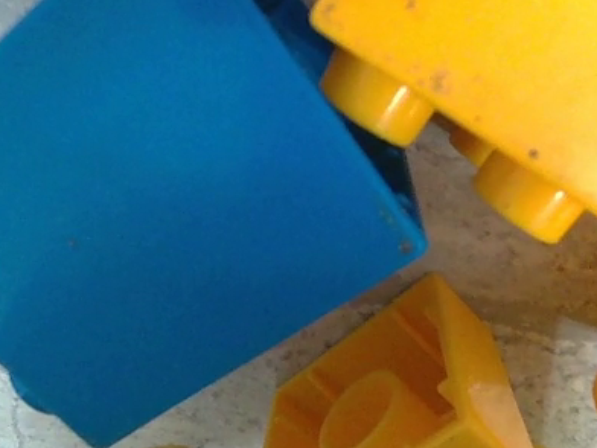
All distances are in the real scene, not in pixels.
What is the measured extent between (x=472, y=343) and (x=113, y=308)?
4.2 centimetres

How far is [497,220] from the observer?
0.078m

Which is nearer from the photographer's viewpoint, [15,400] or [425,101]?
[425,101]

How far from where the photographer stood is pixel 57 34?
43mm

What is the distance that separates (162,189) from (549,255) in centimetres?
5.5

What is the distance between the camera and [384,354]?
0.078 m

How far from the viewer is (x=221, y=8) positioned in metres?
0.042

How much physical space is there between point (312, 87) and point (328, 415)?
1.84 inches

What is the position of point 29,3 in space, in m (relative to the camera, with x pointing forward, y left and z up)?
(0.074, 0.032, 0.026)

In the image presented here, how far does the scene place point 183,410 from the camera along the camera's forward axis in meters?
0.094

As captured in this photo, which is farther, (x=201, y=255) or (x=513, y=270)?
(x=513, y=270)

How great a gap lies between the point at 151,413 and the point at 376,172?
0.030m

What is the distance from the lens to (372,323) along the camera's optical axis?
0.263 ft

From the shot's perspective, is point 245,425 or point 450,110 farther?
point 245,425

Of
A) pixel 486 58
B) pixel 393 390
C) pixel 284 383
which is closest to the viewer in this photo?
pixel 486 58

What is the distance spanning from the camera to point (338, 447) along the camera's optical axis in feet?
0.226

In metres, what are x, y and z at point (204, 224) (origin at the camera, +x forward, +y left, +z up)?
(0.048, 0.007, 0.000)

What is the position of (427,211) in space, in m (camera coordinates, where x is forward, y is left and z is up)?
(0.079, -0.017, 0.002)

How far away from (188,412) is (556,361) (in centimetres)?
5.7

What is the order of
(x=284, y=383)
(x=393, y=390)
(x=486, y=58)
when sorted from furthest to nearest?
(x=284, y=383), (x=393, y=390), (x=486, y=58)

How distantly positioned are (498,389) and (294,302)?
3.1 cm

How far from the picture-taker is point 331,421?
7.4 centimetres

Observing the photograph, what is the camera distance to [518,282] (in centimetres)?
8.1
